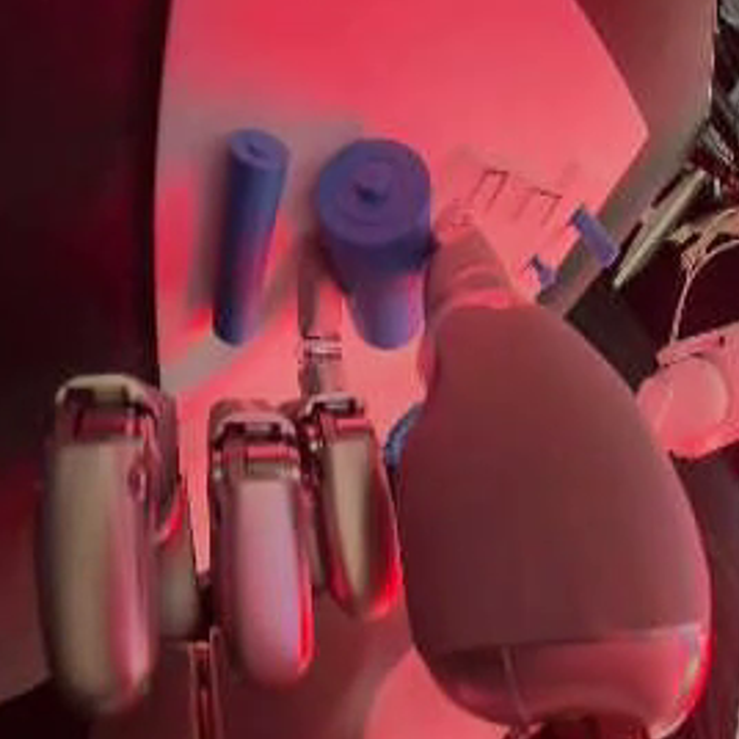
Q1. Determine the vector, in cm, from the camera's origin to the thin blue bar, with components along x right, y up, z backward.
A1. (-3.4, 2.5, -8.0)

